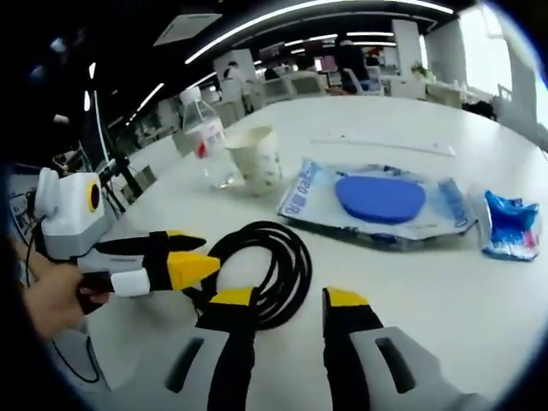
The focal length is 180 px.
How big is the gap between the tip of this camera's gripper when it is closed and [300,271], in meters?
0.020

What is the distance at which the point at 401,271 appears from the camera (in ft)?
0.408

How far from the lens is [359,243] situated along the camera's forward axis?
0.158m

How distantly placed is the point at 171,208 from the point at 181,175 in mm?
158

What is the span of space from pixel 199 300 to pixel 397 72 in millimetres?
5659

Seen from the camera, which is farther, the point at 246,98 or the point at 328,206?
the point at 246,98

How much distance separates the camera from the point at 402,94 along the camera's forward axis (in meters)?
1.882

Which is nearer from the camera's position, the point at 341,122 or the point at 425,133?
the point at 425,133

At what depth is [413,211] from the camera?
0.150m

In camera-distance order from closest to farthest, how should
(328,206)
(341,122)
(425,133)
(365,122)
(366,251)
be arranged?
(366,251)
(328,206)
(425,133)
(365,122)
(341,122)

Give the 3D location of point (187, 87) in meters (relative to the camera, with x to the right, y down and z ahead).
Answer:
(-2.831, -3.482, 3.810)

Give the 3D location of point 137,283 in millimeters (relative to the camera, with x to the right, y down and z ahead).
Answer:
(-104, 53, 88)

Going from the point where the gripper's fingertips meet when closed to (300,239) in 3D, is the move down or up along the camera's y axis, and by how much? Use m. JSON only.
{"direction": "up", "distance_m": 0.026}

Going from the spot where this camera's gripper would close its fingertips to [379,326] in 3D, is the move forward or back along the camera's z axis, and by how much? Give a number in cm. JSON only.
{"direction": "back", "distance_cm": 7.6}

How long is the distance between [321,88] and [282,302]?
242.8 centimetres

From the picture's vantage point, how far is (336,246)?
0.534 feet

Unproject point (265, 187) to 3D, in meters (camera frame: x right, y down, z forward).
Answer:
(-0.025, -0.028, 0.237)

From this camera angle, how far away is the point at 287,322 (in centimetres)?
12.0

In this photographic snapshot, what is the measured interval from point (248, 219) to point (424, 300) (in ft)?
0.678

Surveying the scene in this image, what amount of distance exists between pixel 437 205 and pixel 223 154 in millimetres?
300

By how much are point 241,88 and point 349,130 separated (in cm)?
338.5

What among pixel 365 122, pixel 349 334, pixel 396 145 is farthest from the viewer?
pixel 365 122

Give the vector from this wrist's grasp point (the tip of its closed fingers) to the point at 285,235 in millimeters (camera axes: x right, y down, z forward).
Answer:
(-11, -28, 54)

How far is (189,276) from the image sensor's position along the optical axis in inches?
4.69

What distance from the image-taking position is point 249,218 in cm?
22.2

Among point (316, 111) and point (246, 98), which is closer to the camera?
point (316, 111)

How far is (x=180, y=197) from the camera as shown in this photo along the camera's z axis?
0.324 metres
